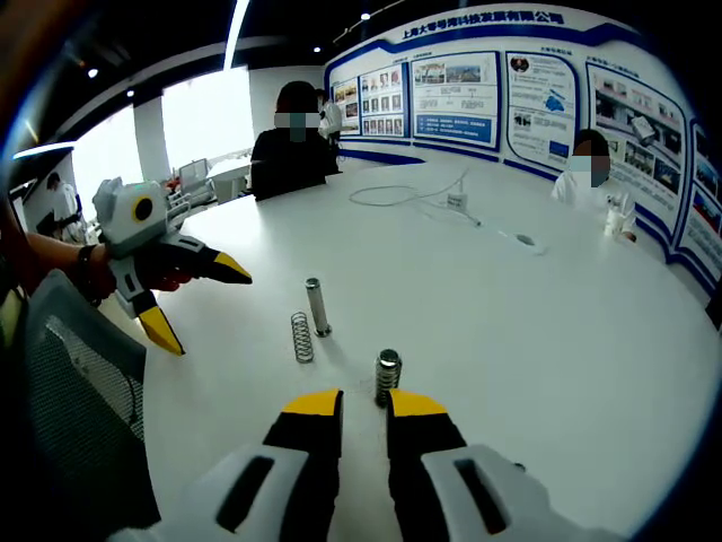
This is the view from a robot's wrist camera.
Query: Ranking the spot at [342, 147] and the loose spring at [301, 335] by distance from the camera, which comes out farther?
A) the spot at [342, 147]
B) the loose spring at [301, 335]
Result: A
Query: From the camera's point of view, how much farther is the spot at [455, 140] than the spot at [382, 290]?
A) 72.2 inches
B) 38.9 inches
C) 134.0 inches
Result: A
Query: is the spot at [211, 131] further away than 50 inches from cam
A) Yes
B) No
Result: A
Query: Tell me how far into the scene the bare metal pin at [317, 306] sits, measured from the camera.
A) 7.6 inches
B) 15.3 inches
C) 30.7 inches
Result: A
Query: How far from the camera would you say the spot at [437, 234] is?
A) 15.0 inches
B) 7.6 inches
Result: A
